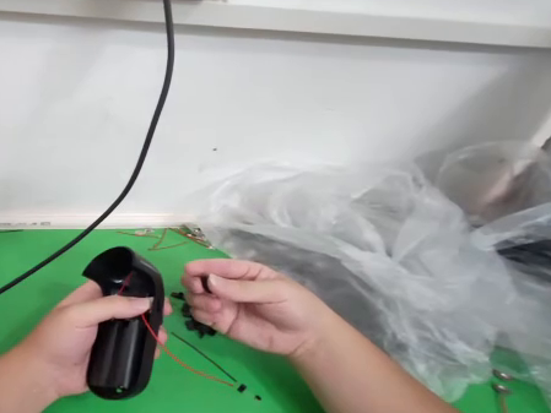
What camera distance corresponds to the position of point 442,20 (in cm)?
47.3

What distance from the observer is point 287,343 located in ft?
1.066

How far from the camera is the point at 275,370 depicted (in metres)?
0.368

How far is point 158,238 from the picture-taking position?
0.504 meters

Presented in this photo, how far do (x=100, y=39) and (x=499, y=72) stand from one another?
0.459m

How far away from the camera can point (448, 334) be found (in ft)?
1.213

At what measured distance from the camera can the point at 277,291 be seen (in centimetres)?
31.4

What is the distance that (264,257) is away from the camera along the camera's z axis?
509 millimetres

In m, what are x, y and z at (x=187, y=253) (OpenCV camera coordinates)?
(-0.112, 0.081, 0.489)

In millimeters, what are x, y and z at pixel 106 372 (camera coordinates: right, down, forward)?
(-115, 155, 245)

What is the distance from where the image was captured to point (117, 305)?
10.27 inches

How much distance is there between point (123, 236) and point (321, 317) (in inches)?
11.50

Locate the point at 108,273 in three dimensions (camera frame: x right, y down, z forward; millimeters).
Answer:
(-136, 76, 299)

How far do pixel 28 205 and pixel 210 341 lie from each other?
0.313 m

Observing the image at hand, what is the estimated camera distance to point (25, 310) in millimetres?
335
